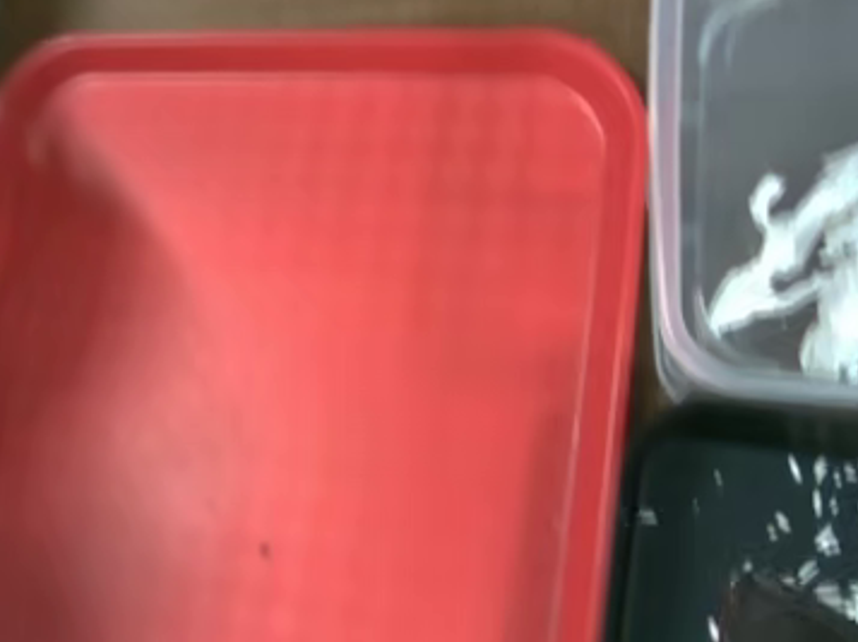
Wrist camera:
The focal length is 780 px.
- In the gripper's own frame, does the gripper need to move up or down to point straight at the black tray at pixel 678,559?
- Down.
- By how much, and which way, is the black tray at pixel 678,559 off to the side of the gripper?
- 11.3 centimetres right.
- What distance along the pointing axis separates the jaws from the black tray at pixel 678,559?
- Roughly 13.8 centimetres.
